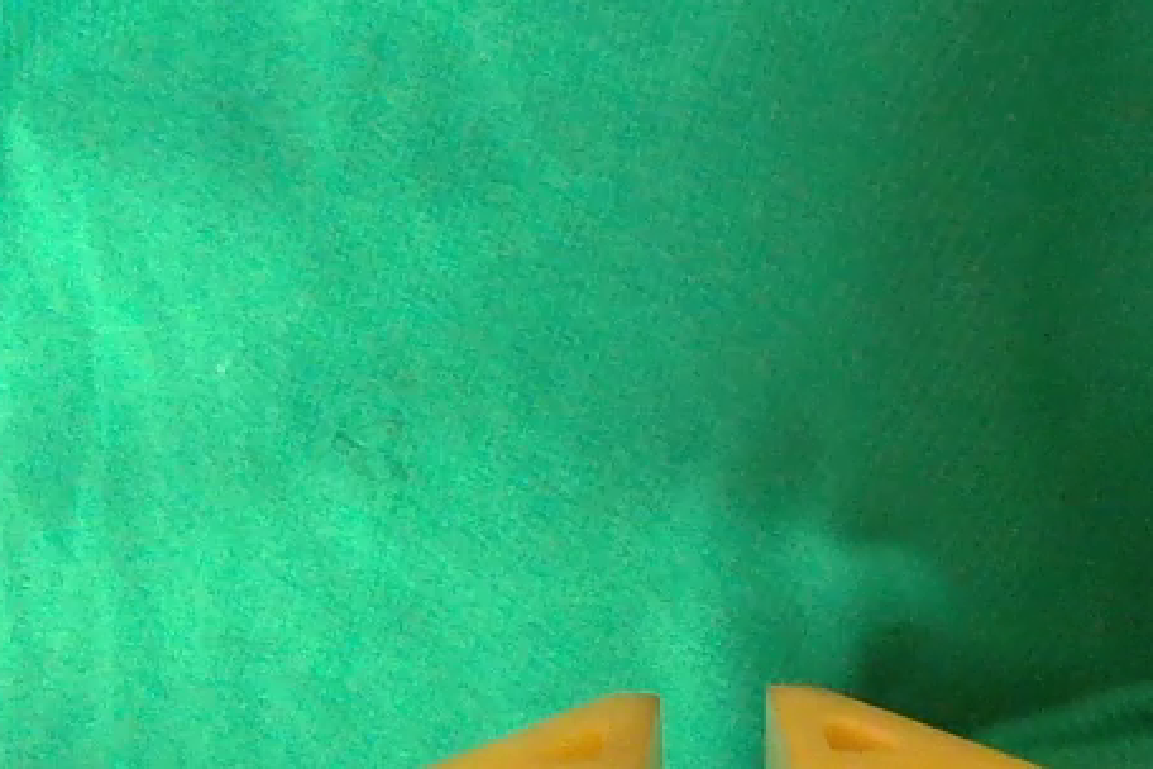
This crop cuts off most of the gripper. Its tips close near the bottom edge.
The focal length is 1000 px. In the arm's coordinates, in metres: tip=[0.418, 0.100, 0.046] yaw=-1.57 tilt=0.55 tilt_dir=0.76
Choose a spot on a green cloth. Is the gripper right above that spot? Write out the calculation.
Green cloth: pixel (524, 239)
Spot straight below the gripper: (784, 666)
Error right in the picture ~ -0.033 m
Error up in the picture ~ 0.049 m
Picture right, in the arm's axes = (cos(yaw), sin(yaw)) = (cos(-1.57), sin(-1.57)) = (0.001, -1.000)
Picture up, in the arm's axes = (-sin(yaw), cos(yaw)) = (1.000, 0.001)
Move = error right * picture right + error up * picture up = -0.033 * (0.001, -1.000) + 0.049 * (1.000, 0.001) = (0.049, 0.033) m
Goal = tip + move = (0.418, 0.100) + (0.049, 0.033) = (0.467, 0.133) m
Length of the move = sqrt(0.049**2 + 0.033**2) = 0.059 m
Lined up (within 0.02 m)? 0.059 >= 0.02, so no
